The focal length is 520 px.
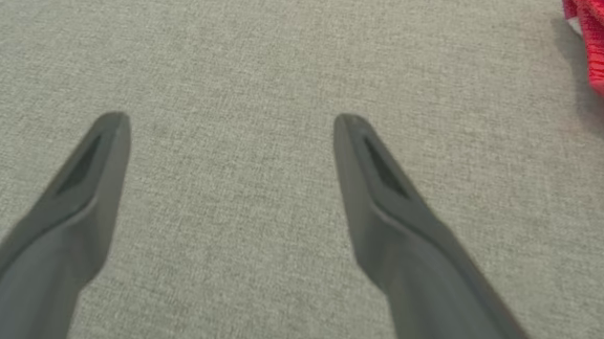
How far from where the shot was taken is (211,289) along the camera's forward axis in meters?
0.181

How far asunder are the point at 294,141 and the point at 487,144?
0.080 m

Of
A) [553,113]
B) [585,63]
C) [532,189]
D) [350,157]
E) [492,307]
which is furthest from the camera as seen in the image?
[585,63]

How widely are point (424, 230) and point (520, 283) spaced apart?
0.425 feet

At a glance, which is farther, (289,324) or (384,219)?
(289,324)

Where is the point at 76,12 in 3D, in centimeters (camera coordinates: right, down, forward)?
(-12.8, -9.1, 27.2)

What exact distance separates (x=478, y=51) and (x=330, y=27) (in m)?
0.074

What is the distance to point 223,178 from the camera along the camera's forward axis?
20.7 centimetres

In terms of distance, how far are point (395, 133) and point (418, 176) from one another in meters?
0.023

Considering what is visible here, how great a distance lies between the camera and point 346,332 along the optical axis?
0.587 feet

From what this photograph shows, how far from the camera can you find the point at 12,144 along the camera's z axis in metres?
0.206

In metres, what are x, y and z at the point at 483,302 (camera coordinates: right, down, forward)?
(0.023, 0.017, 0.073)

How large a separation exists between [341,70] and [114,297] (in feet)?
0.479

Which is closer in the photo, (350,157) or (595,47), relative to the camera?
(350,157)

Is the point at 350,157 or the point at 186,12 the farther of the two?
the point at 186,12

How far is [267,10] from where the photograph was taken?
28.0 centimetres

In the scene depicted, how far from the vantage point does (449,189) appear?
21.4 centimetres

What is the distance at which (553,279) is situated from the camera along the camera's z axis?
0.196 metres

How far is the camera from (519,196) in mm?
215

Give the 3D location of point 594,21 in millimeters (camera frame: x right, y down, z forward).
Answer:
(139, -72, 258)

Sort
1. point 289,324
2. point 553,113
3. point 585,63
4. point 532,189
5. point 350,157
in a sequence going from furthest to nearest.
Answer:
point 585,63
point 553,113
point 532,189
point 289,324
point 350,157

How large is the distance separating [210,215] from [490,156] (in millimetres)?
117

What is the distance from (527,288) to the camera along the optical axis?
0.633 ft
